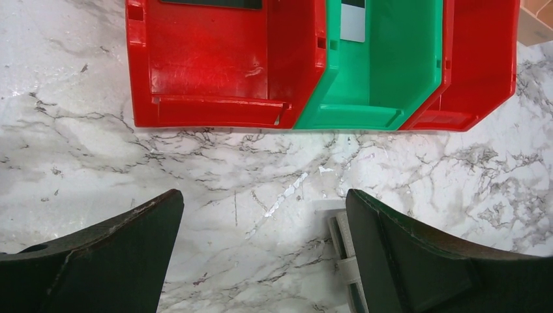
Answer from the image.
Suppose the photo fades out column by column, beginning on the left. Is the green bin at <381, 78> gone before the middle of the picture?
no
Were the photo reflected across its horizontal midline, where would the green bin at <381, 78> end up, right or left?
right
